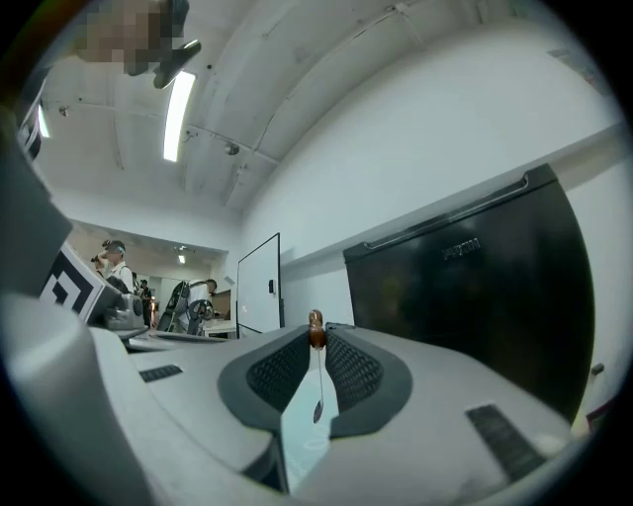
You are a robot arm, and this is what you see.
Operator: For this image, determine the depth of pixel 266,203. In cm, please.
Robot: 204.9
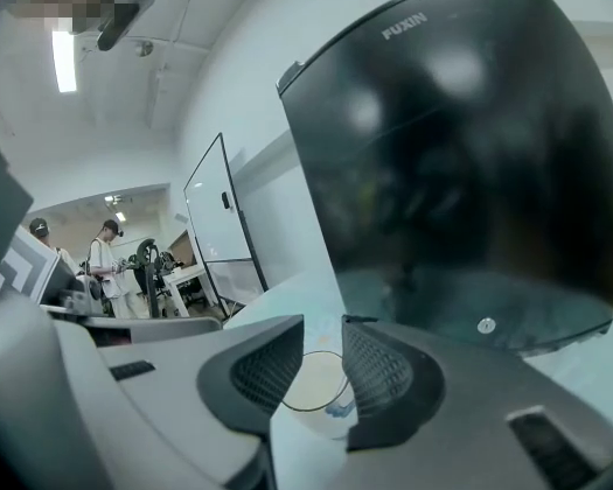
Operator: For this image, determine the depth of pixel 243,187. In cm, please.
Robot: 151.3
